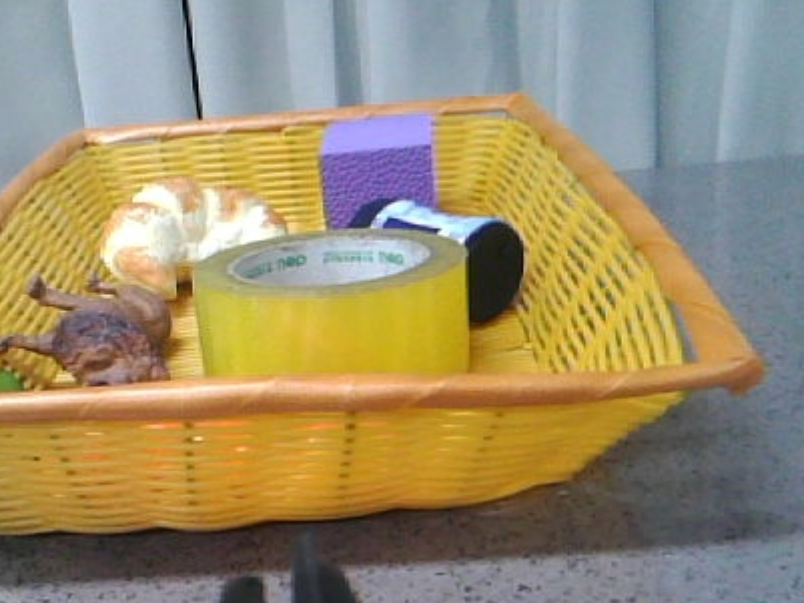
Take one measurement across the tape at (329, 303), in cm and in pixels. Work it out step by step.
Real span ≈ 10.5 cm
Edges: (195, 305), (468, 299)
Span in the image = sqrt((468 - 195)^2 + (305 - 299)^2) = 273 px
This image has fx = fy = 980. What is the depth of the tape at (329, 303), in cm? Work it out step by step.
Distance = focal length * real span / span in the image = 980 * 10.5 / 273 = 37.7 cm
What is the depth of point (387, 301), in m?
0.352
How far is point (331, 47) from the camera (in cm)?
71.4
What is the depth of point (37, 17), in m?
0.727
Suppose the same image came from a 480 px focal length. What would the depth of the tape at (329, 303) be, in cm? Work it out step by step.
Distance = focal length * real span / span in the image = 480 * 10.5 / 273 = 18.5 cm
